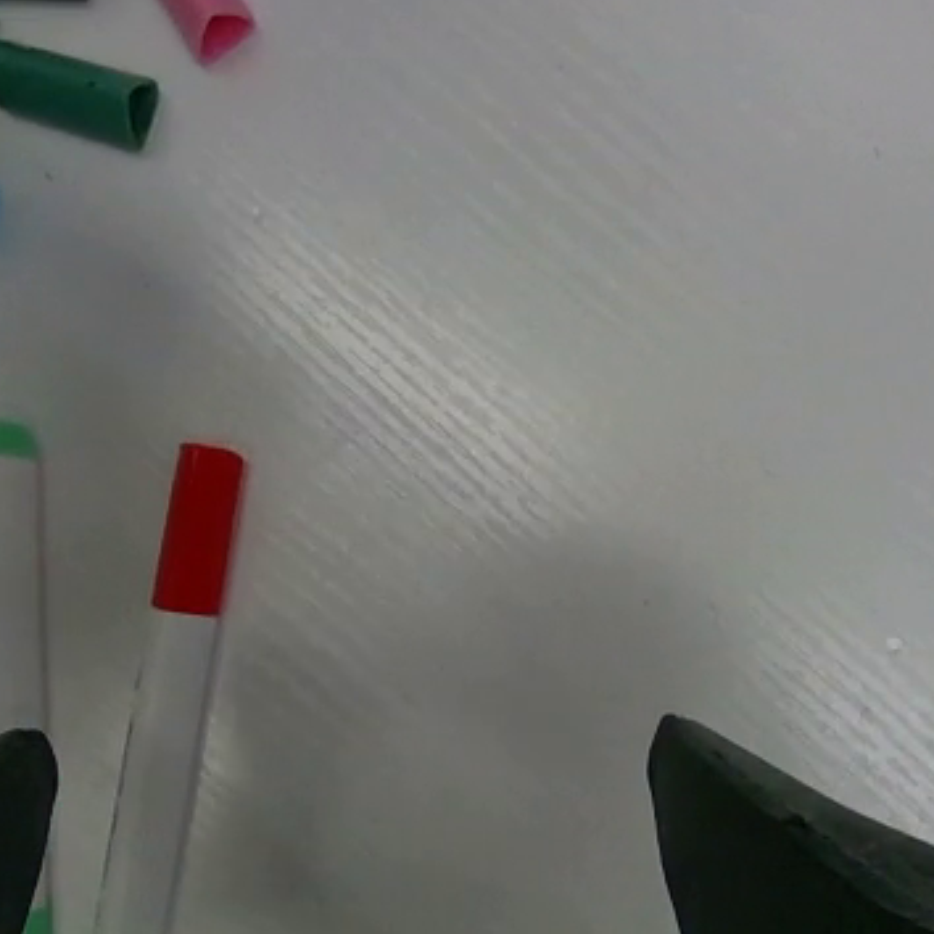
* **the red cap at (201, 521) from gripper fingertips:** 5.9 centimetres
